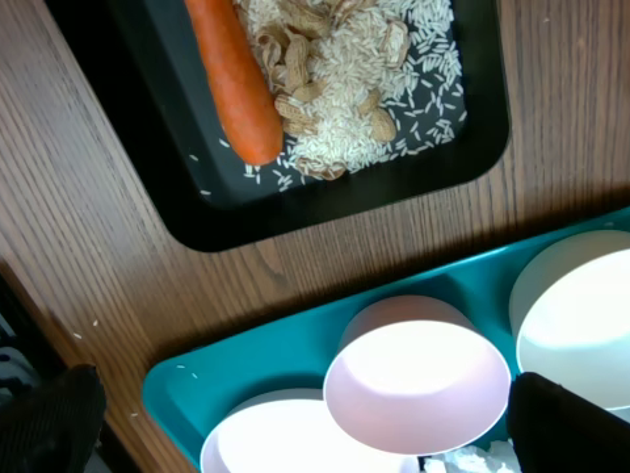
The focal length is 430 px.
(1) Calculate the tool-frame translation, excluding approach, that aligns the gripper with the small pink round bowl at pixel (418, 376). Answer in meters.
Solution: right by 0.084, down by 0.165
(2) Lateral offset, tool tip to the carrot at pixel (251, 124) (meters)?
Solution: left by 0.029
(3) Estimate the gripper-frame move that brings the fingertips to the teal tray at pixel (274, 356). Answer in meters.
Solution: left by 0.025, down by 0.155, forward by 0.184
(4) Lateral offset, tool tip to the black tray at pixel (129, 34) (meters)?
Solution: left by 0.095
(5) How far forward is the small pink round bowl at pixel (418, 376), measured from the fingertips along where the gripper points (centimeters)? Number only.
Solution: 17.3
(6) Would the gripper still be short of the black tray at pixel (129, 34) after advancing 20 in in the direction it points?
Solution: no
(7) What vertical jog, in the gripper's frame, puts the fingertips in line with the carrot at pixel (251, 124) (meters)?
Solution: up by 0.027
